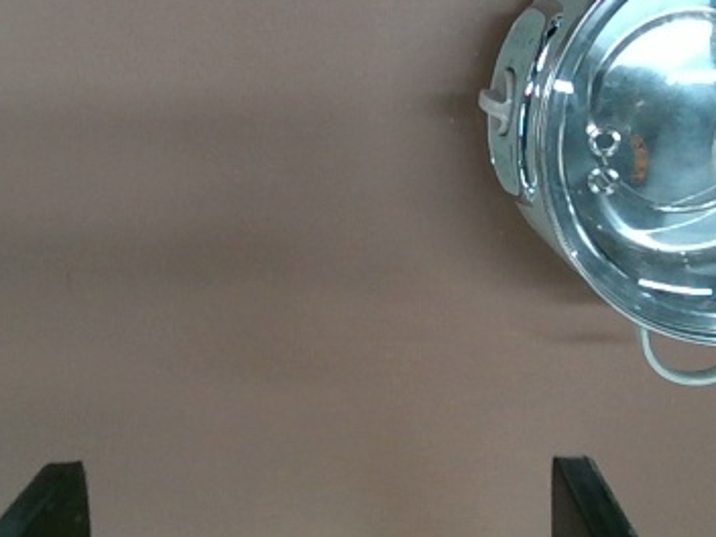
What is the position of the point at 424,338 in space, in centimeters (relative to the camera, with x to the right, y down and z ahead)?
(5.0, 5.2, 60.1)

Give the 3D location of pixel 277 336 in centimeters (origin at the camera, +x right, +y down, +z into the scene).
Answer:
(-6.0, 5.0, 60.3)

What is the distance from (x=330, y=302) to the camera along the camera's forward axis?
1.944ft

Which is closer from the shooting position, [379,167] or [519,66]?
[519,66]

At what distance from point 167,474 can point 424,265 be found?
265 millimetres

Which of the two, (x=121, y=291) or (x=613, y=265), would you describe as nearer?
(x=613, y=265)

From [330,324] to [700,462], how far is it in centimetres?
31.2

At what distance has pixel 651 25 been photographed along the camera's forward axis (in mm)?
433

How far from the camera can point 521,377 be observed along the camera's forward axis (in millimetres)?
609

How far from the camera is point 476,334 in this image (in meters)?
0.598

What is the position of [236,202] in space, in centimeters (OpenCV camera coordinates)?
(-8.7, -4.8, 56.8)

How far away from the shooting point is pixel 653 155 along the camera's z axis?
1.409 ft

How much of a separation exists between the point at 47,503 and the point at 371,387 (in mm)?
485

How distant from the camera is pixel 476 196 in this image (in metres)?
0.562

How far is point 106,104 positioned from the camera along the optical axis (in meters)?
0.546

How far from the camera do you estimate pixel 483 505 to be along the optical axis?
0.646 m

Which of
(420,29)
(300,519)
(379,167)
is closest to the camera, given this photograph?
(420,29)

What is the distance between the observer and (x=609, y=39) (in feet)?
1.360

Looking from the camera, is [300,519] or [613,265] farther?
[300,519]

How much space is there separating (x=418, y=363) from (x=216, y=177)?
20.5cm

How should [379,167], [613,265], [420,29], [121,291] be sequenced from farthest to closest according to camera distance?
[121,291] → [379,167] → [420,29] → [613,265]

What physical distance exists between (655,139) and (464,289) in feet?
0.661

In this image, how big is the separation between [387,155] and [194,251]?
15.8 cm
